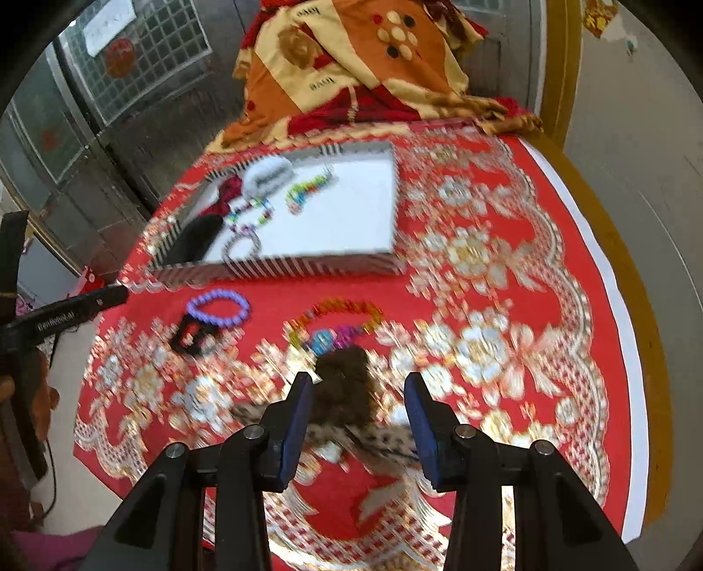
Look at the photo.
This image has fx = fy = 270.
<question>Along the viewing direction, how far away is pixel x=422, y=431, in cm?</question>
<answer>Looks like 8.6 cm.</answer>
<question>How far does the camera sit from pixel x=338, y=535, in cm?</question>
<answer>It's 15.7 cm away.</answer>
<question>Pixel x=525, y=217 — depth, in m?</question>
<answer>It's about 0.278 m away.</answer>
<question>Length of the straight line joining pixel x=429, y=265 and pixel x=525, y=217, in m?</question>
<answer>Roughly 0.159 m.</answer>
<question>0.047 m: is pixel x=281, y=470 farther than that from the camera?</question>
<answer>yes</answer>
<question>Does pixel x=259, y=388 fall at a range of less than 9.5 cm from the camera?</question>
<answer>no</answer>
